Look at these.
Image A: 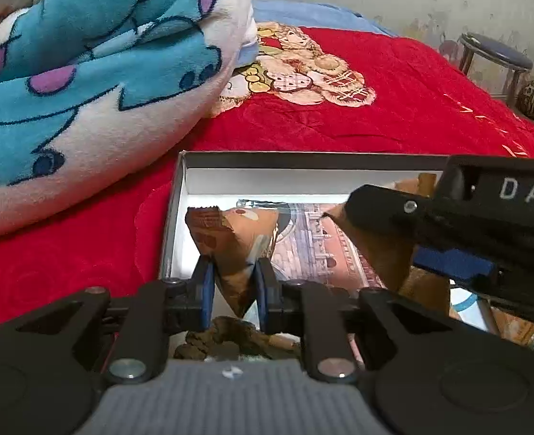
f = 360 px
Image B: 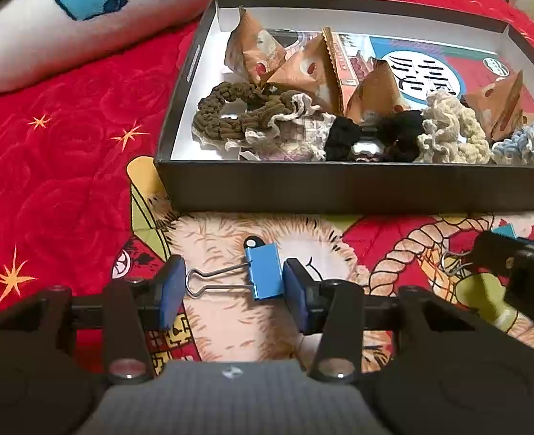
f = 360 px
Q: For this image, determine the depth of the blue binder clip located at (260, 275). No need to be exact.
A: Around 161 millimeters.
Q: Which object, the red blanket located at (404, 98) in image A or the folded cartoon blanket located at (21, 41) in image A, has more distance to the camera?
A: The red blanket.
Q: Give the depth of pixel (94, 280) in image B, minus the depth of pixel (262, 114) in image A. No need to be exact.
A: -194 millimeters.
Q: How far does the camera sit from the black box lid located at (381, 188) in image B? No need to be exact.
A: Around 171 millimeters.
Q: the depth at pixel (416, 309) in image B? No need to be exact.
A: Around 87 millimeters.
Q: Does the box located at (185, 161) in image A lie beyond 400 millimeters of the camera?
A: Nope.
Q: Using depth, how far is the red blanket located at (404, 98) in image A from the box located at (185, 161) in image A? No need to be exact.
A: Around 312 millimeters.
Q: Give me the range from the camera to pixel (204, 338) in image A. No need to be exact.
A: Around 172 millimeters.
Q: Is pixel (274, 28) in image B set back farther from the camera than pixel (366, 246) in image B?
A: Yep.
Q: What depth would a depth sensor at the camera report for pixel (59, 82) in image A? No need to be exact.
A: Around 192 millimeters.
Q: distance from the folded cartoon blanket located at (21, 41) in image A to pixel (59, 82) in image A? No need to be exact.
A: Around 43 millimeters.
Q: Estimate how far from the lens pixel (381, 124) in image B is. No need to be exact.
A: Around 191 millimeters.
